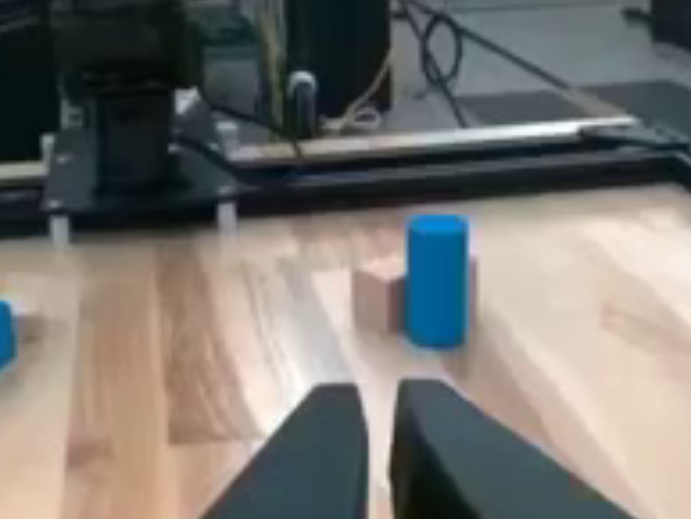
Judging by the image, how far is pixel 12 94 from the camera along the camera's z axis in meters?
1.150

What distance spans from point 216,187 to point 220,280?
109 millimetres

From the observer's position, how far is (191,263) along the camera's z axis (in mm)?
697

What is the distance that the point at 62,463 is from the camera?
0.481m

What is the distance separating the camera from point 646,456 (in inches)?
19.09

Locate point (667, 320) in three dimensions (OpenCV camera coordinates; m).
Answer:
(0.165, 0.031, 0.610)

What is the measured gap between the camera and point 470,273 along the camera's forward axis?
0.581 meters

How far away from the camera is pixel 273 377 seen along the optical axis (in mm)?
553

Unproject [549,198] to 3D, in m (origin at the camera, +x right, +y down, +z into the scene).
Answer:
(0.137, -0.042, 0.796)

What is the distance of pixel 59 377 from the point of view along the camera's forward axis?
1.821 feet

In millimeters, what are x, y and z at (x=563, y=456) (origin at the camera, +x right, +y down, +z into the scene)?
(89, 81, 485)

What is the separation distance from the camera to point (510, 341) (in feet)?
1.919

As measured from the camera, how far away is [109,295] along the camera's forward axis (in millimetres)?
650
